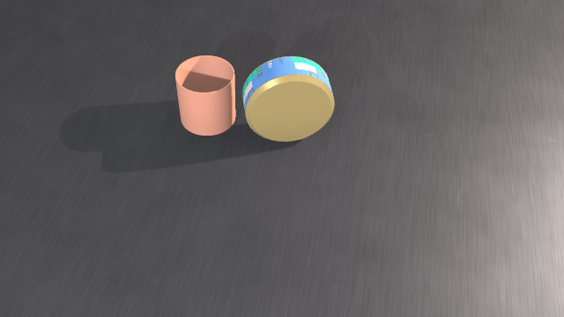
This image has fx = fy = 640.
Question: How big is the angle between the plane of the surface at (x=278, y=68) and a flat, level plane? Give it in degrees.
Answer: 15 degrees

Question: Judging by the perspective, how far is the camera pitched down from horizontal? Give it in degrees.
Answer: 47 degrees

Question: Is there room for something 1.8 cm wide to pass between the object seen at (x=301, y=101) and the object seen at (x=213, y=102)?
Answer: No

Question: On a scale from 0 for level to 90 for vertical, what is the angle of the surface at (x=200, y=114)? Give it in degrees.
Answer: 89 degrees

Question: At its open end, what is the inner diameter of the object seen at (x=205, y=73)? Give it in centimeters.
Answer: 5.4 cm

